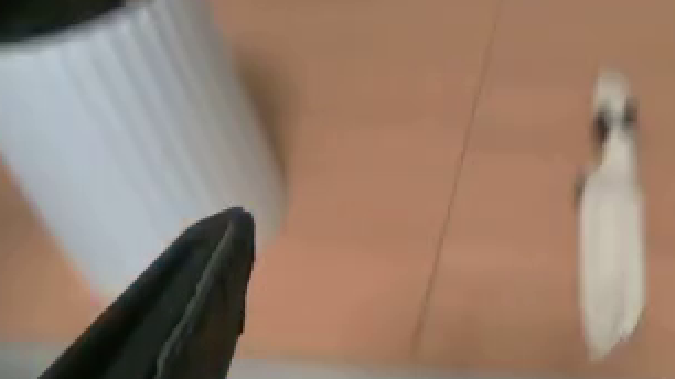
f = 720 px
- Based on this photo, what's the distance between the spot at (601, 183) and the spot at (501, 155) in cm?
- 8.8 cm.
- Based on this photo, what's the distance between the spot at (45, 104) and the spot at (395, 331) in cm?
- 22.9 cm.
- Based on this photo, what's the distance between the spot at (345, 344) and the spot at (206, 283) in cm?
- 34.4 cm.
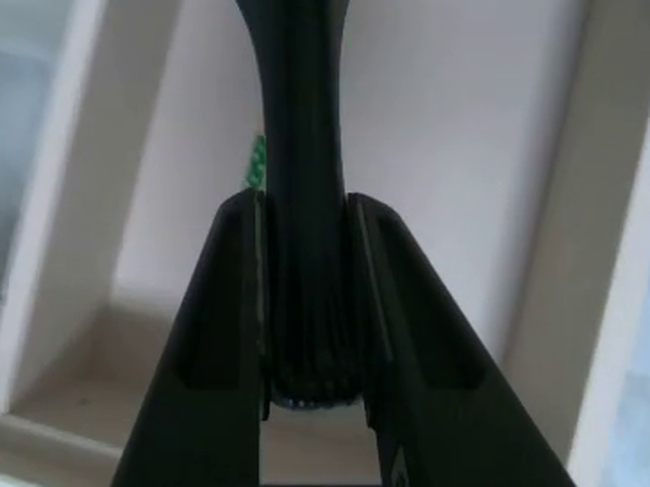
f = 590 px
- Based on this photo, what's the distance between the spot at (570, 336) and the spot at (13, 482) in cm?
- 36.0 cm.
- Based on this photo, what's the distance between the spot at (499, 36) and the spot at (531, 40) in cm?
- 2.5 cm.
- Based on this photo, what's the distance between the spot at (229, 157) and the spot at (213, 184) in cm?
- 2.7 cm.
